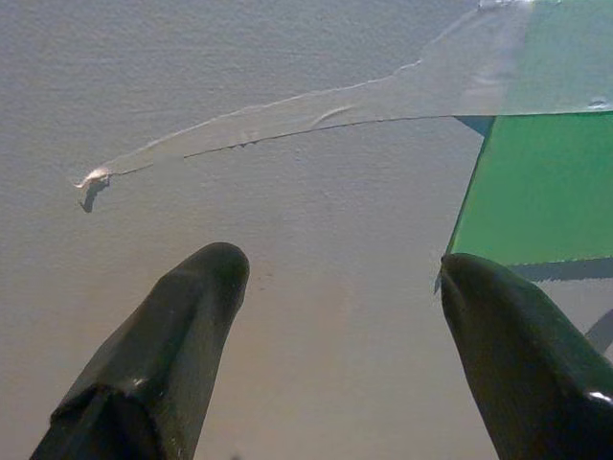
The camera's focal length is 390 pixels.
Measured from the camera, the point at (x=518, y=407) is 0.067 metres away.
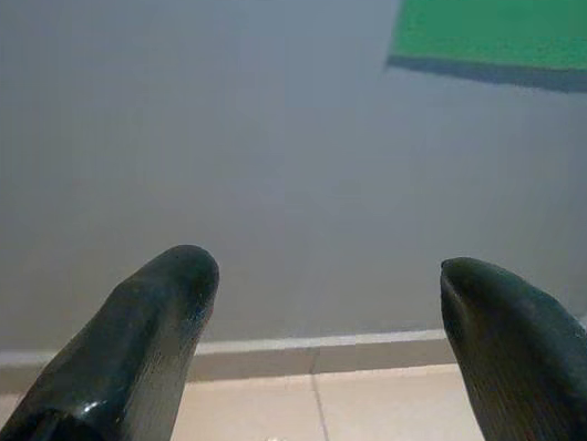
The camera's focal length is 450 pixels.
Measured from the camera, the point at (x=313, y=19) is 0.485 metres away.
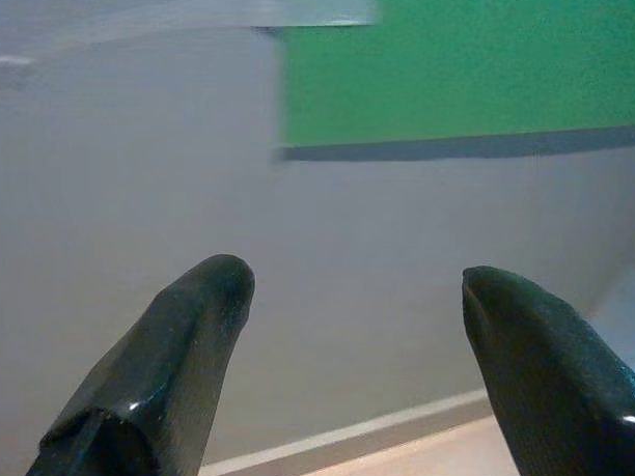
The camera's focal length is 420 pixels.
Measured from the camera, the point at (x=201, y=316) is 0.072 metres away.
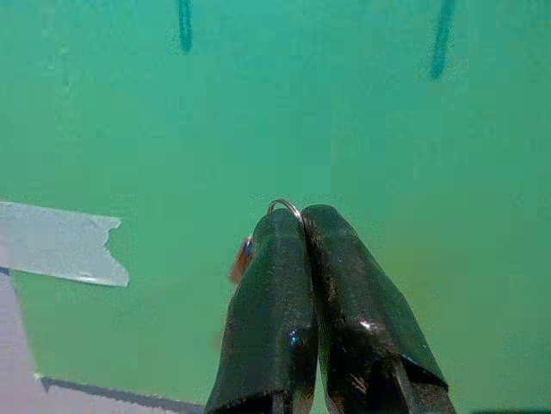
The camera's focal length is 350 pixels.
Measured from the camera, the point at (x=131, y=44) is 0.147 metres away.
